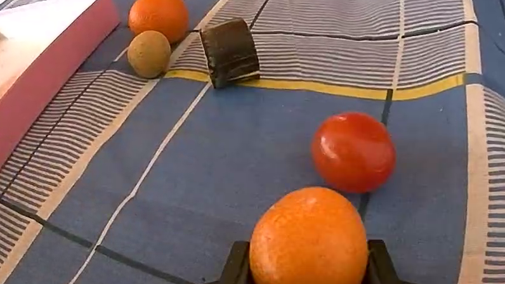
Question: Suppose the mandarin at (158, 16) leans over sideways onto the orange at (308, 251). Which side of the mandarin at (158, 16) should be propped, left or right, camera's view?
Answer: right

Question: Suppose a robot labels objects in order along a horizontal pass, and the red tomato at (353, 150) gets an earlier label than the kiwi at (148, 52). Did it start at the left or right?
Answer: right

Question: Seen from the camera, is the motion left or right when the hand shifts sideways from where the kiwi at (148, 52) is to where the orange at (308, 251) is?
Answer: right

Question: Which side of the frame should the arm head for if it wants to avoid the mandarin at (158, 16): right or left?
Answer: right

